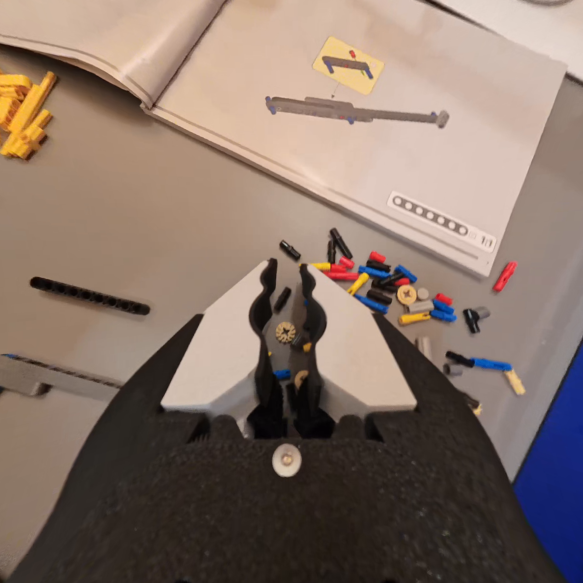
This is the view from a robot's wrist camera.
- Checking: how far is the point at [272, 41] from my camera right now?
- 19.0 centimeters
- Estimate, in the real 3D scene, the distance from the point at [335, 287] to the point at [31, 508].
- 20.7 centimeters
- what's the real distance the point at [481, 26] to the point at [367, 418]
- 32.0 centimeters
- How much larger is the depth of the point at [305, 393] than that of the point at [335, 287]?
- 3.9 centimeters
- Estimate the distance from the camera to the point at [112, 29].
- 17.0 centimeters
